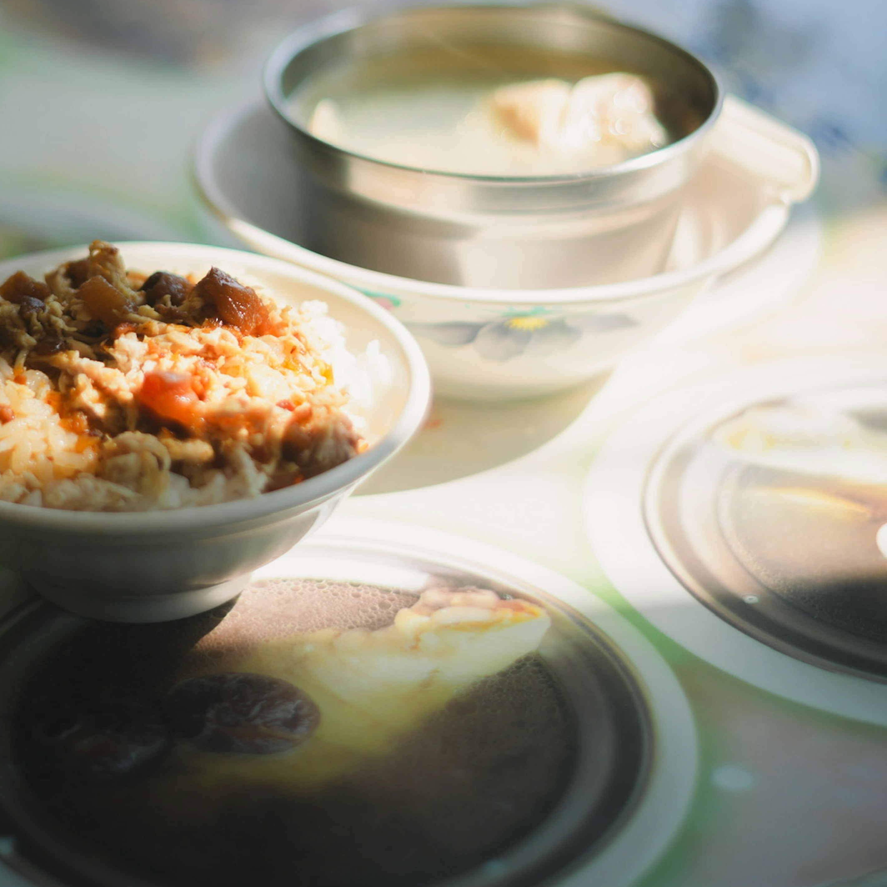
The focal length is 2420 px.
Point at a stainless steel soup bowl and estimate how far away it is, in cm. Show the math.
Location: (497, 204)
Opposite edges: (292, 140), (699, 165)
Span in pixels = √((699 - 292)² + (165 - 140)²) = 408 px
Physical span ≈ 9.9 cm
Depth = focal length × physical span / span in pixels = 2420 × 9.9 / 408 = 58.7 cm
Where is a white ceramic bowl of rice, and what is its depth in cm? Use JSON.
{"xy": [165, 523], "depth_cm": 46.9}
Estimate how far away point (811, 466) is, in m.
0.570
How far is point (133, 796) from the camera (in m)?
0.478
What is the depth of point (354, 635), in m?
0.517
